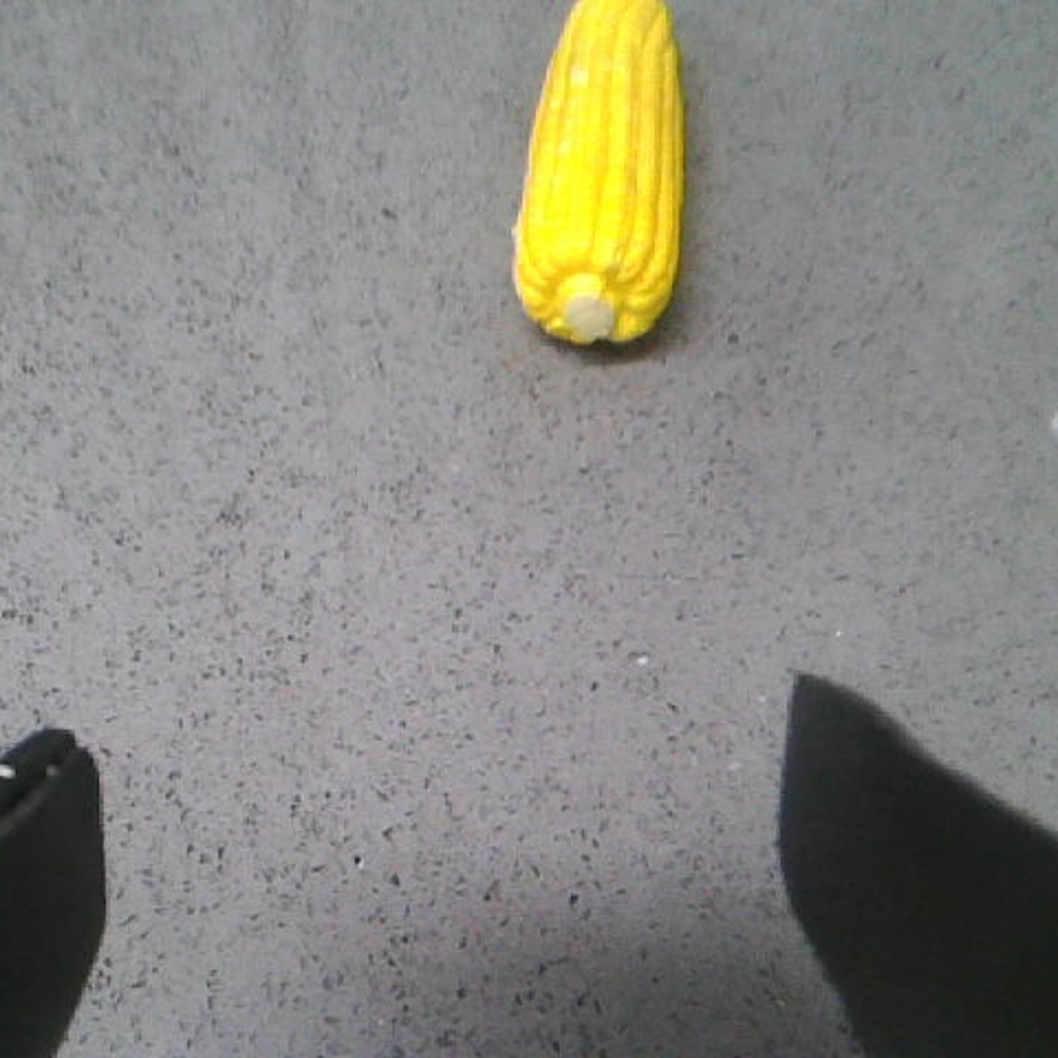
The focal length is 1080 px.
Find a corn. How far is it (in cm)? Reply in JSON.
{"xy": [602, 192], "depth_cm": 32.2}
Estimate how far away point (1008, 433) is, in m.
0.329
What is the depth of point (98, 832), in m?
0.115
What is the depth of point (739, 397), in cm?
33.6
